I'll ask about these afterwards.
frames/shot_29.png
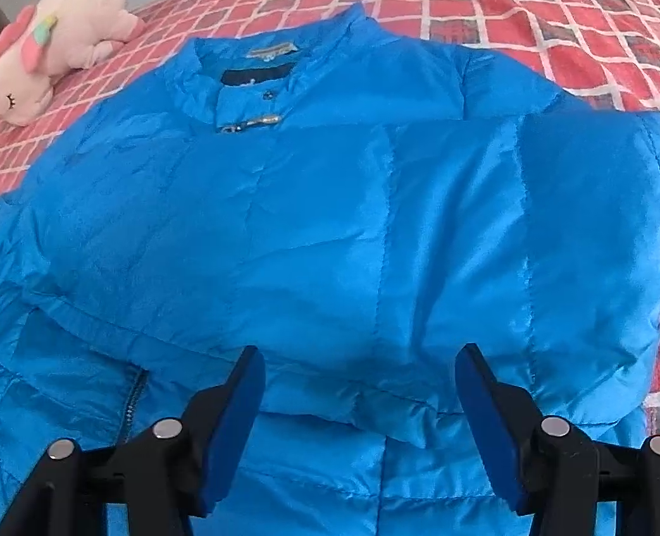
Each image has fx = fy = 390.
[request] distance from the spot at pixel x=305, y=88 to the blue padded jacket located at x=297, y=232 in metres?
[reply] 0.121m
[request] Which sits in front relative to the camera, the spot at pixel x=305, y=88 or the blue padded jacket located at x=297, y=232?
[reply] The blue padded jacket located at x=297, y=232
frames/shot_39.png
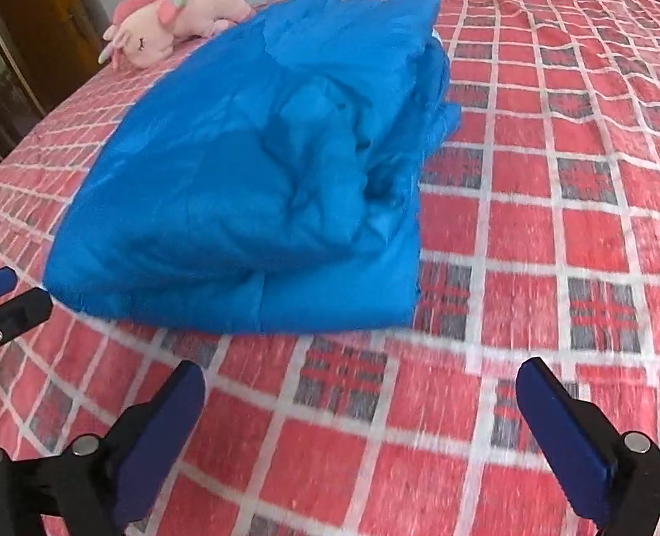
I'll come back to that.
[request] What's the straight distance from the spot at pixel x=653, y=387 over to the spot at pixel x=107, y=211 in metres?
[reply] 0.283m
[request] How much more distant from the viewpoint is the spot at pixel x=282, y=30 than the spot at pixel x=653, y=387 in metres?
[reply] 0.094m
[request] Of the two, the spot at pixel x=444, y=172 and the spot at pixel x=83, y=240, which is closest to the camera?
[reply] The spot at pixel x=83, y=240
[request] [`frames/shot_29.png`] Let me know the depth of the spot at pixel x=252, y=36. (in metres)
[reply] 0.306m
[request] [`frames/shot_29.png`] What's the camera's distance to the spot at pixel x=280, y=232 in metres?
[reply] 0.179m
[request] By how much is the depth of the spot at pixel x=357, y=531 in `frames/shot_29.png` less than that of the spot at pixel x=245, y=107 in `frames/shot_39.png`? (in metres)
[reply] 0.063m
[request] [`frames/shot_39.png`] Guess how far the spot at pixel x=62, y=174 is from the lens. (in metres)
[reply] 0.430m
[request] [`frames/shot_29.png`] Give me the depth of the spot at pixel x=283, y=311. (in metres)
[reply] 0.163m
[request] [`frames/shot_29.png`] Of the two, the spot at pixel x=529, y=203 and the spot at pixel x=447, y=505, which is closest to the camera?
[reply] The spot at pixel x=447, y=505
